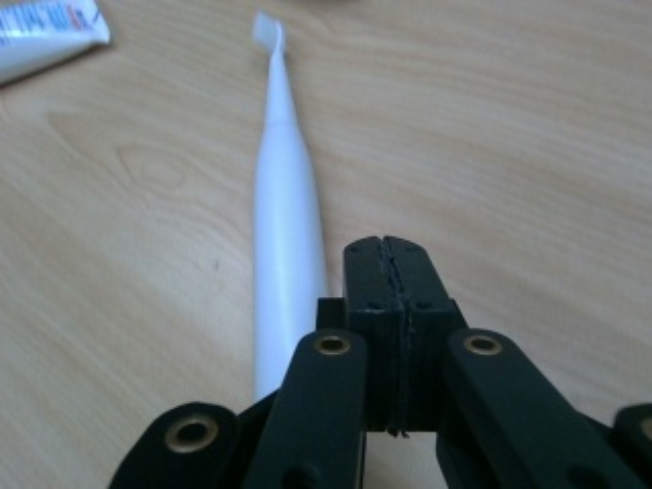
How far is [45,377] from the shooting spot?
15.9 centimetres

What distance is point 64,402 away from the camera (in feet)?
0.50

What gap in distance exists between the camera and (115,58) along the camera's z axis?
0.848 ft

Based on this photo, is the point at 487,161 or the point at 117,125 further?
the point at 117,125

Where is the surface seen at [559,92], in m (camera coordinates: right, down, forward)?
(0.105, -0.068, 0.193)

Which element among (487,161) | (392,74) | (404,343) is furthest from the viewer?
(392,74)

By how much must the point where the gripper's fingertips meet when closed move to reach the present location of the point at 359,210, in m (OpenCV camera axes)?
(0.000, -0.020, 0.065)

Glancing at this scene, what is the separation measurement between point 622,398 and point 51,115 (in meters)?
0.28

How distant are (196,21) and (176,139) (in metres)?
0.10

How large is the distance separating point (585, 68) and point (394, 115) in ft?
0.30

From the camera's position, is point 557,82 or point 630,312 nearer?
point 630,312

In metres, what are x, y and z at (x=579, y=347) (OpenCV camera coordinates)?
(0.080, 0.033, 0.136)

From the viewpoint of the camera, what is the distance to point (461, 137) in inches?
7.40

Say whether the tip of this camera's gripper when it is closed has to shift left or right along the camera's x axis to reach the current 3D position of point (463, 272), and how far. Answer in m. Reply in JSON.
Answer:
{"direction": "right", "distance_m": 0.036}

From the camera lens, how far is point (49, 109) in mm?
242

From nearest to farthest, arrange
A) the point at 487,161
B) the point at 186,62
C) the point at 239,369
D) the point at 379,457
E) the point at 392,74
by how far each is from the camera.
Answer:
1. the point at 379,457
2. the point at 239,369
3. the point at 487,161
4. the point at 392,74
5. the point at 186,62

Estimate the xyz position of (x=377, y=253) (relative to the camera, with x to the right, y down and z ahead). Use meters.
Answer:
(0.012, 0.002, 0.100)

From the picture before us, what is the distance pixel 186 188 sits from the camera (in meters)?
0.20

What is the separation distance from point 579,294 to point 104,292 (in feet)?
0.57

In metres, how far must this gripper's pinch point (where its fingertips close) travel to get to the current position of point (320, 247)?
0.05

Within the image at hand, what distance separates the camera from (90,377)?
15.7 centimetres

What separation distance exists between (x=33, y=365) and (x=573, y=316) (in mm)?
189

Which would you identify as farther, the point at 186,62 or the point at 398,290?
the point at 186,62

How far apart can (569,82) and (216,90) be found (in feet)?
0.56

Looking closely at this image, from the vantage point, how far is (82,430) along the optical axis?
14.8 cm

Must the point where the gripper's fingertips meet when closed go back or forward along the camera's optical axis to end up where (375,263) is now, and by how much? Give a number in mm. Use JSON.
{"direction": "back", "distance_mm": 18}

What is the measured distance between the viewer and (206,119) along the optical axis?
0.718 feet
